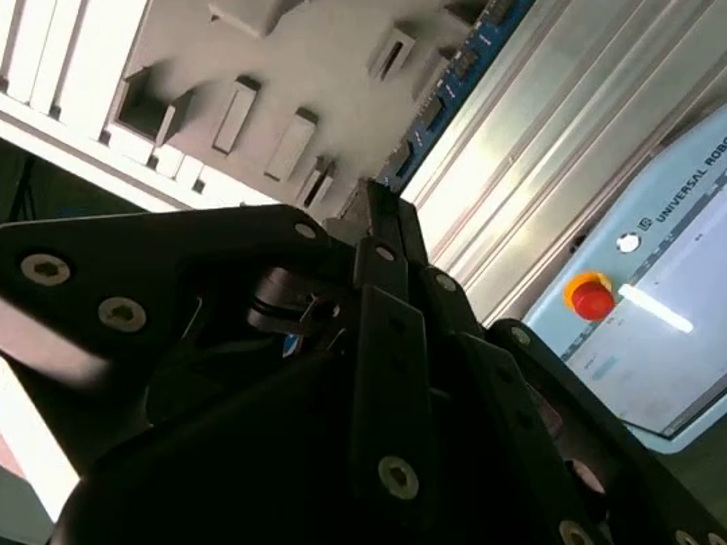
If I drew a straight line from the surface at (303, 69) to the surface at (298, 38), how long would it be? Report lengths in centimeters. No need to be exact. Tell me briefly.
About 2 centimeters, straight-line.
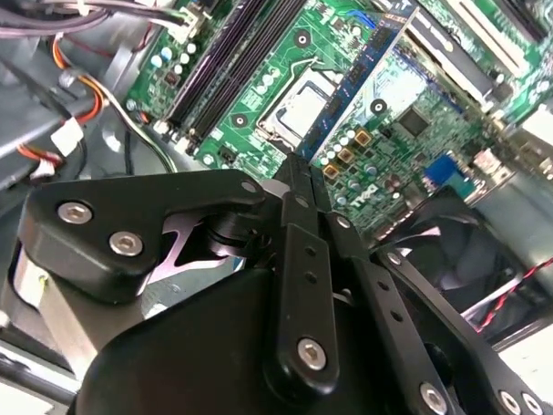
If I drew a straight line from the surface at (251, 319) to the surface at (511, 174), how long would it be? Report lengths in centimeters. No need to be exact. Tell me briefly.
About 25 centimeters, straight-line.
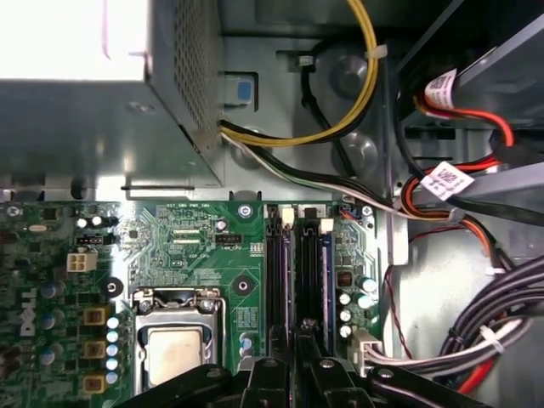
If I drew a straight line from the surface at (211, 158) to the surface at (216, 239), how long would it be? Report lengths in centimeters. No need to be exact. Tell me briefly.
About 6 centimeters, straight-line.
